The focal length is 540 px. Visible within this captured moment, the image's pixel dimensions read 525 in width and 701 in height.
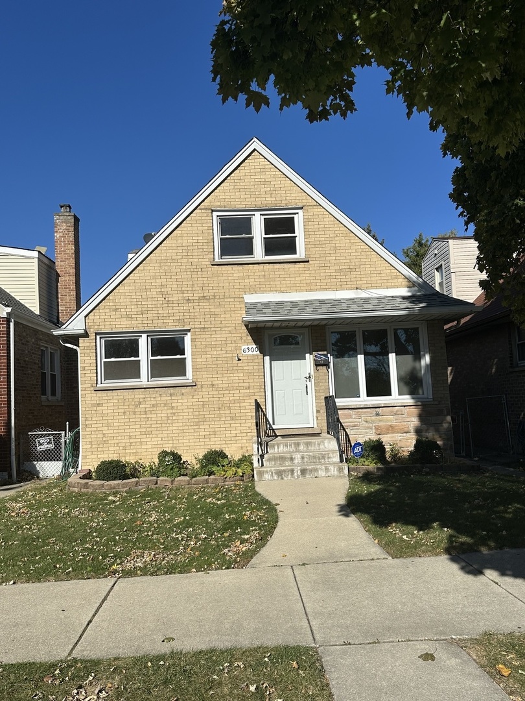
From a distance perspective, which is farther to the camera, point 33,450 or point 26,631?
point 33,450

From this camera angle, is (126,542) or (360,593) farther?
(126,542)

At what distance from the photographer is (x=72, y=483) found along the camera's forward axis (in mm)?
10625

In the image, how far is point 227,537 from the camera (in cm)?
697

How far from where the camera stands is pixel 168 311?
485 inches

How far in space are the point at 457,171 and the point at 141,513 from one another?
7221 millimetres

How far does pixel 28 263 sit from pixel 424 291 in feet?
39.0

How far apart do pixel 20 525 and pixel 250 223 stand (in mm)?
8050

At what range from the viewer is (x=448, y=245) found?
19.6 meters

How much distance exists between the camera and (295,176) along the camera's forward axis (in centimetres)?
1287

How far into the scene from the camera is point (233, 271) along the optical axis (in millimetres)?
12555

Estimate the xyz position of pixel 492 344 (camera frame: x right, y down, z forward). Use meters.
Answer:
(6.21, -0.17, 14.64)

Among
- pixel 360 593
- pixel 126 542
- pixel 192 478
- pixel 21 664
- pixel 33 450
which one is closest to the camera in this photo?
pixel 21 664

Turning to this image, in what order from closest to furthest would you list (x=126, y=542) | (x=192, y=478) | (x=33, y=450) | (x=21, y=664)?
(x=21, y=664) < (x=126, y=542) < (x=192, y=478) < (x=33, y=450)

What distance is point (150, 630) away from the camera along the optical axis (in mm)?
4441

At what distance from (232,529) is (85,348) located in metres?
6.38

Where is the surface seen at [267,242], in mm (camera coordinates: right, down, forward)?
(115, -2549, 12828)

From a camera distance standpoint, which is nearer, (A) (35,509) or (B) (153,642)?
(B) (153,642)

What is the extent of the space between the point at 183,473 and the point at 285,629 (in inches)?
283

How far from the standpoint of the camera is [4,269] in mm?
16719

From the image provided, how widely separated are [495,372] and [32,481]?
12.0 m

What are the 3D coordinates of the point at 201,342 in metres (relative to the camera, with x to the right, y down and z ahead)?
(-1.37, -0.18, 12.26)

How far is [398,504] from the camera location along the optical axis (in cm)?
807
